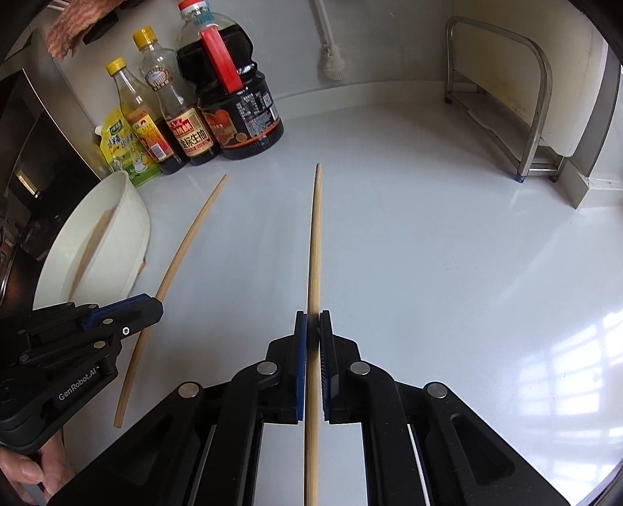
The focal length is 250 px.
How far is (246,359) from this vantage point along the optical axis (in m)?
0.176

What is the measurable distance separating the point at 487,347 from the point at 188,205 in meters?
0.368

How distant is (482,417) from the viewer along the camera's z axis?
0.363 feet

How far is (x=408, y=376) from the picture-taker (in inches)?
5.66

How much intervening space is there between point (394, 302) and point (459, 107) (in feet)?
1.183

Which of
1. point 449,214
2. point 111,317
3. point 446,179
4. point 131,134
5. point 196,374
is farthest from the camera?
point 131,134

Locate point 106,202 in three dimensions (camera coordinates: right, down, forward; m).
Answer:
(-0.377, -0.099, 0.332)

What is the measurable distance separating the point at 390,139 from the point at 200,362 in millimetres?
330

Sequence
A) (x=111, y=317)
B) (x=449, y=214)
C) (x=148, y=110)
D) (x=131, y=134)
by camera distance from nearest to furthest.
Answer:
(x=111, y=317), (x=449, y=214), (x=148, y=110), (x=131, y=134)

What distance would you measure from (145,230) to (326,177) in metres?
0.241

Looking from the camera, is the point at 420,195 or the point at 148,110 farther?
the point at 148,110

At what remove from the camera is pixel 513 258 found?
0.166 metres

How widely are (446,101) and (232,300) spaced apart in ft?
1.454

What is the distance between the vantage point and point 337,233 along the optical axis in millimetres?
222

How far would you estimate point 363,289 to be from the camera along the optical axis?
0.187 metres

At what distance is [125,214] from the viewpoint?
0.740 ft

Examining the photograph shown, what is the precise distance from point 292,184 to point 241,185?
7.1 cm

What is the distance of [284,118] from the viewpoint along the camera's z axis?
37.5 centimetres

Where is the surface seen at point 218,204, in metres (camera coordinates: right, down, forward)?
(-0.115, -0.061, 0.288)

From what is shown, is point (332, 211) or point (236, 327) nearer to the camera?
point (236, 327)

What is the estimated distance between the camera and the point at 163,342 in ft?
0.655

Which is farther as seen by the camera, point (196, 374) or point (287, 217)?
point (287, 217)

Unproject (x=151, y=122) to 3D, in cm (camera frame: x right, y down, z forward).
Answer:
(-25.3, -21.1, 29.1)
